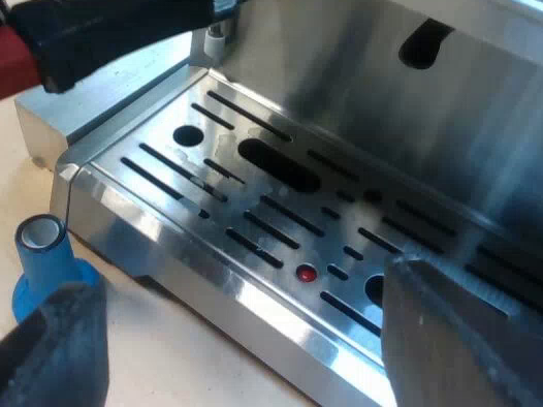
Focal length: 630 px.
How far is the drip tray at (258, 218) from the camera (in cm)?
37.4
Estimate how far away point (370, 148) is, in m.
0.379
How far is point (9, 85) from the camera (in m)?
0.220
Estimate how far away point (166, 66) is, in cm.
43.9
